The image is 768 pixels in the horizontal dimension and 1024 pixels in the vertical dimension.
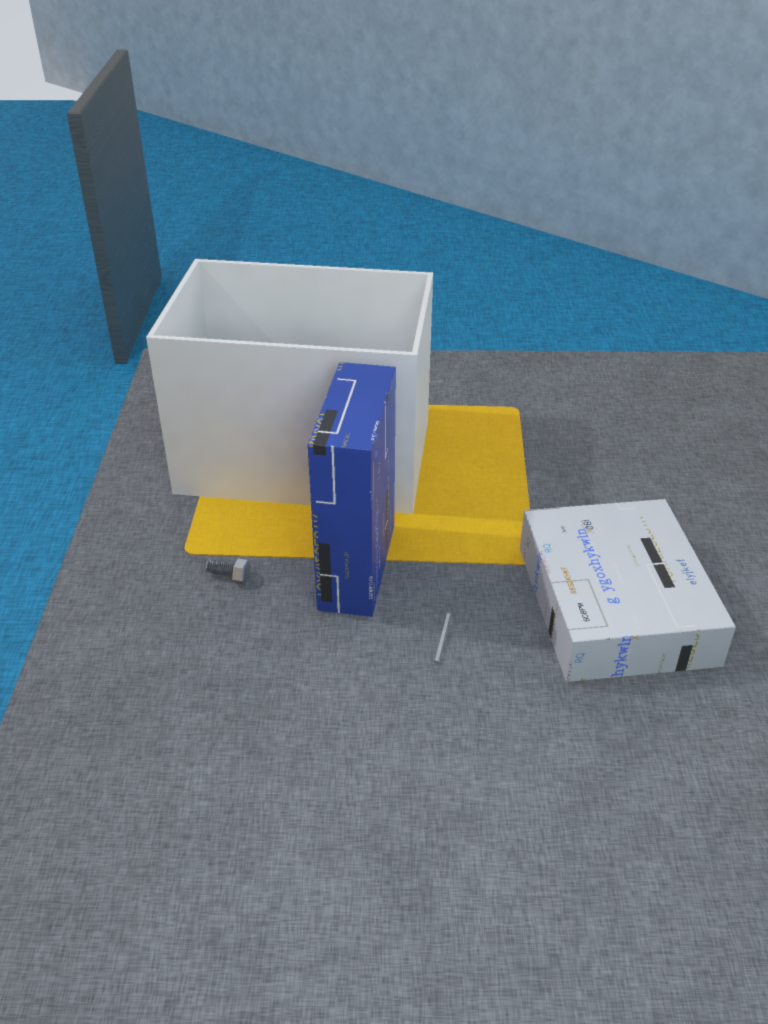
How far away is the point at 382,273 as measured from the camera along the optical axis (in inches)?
48.50

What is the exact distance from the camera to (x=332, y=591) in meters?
1.062

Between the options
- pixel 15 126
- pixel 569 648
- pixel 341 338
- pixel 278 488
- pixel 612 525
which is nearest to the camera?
pixel 569 648

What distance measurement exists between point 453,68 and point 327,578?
337.6 centimetres

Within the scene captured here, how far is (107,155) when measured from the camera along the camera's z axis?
2.967 meters

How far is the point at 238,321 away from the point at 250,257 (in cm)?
263.8

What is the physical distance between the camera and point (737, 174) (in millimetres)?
3409

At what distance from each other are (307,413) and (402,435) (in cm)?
11.1

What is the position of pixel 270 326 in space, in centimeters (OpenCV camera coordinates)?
(-14.7, -24.1, 129.9)

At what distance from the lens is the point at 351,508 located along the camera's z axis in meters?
0.986

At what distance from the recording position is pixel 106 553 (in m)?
1.159

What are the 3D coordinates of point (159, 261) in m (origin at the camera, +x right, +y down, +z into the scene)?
(-0.818, -0.912, 3.644)

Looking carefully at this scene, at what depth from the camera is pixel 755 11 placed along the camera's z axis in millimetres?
3121

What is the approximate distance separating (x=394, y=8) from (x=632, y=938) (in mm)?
3890

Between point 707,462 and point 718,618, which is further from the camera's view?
point 707,462

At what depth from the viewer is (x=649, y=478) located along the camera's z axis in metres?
1.272

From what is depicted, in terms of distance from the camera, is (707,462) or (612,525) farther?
(707,462)
